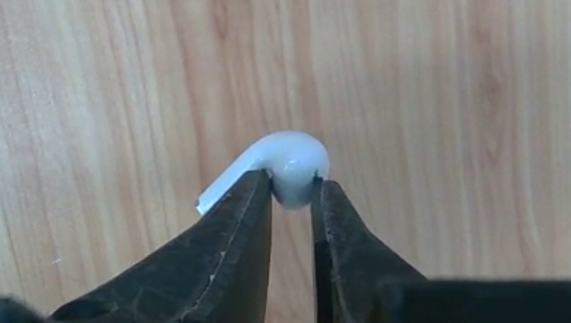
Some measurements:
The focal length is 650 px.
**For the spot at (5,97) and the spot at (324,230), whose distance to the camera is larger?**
the spot at (5,97)

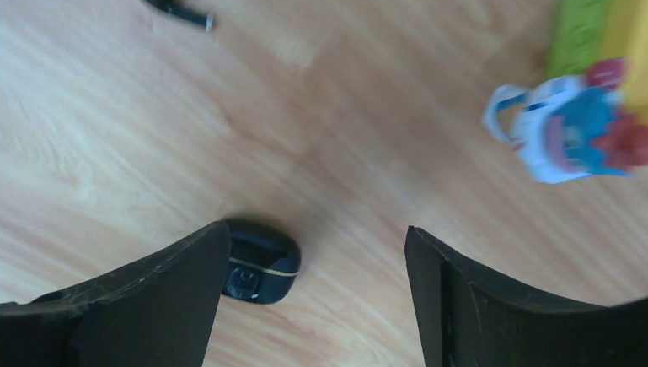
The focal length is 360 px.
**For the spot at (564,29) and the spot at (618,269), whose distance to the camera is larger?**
the spot at (618,269)

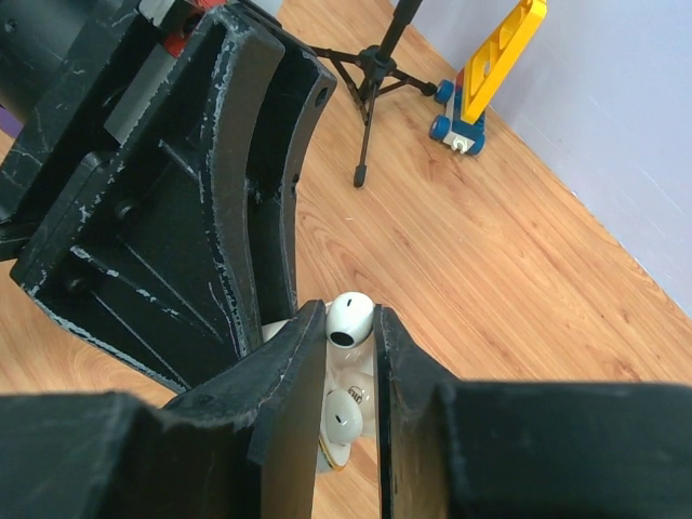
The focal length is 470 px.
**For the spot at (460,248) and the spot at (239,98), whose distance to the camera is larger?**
the spot at (460,248)

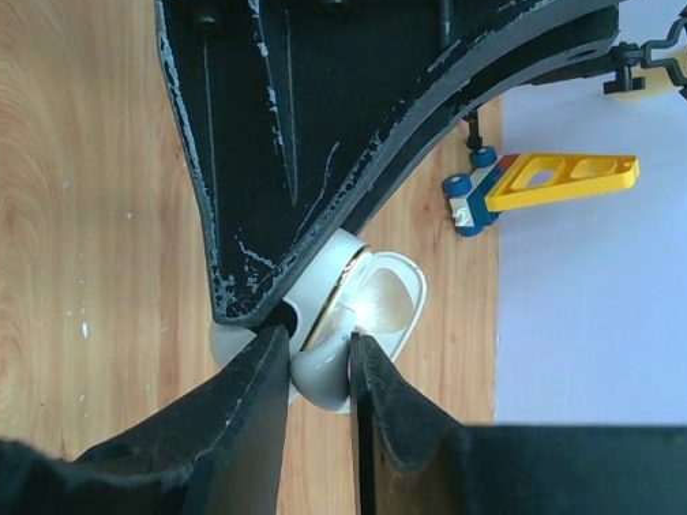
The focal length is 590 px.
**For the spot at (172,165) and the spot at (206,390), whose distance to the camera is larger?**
the spot at (172,165)

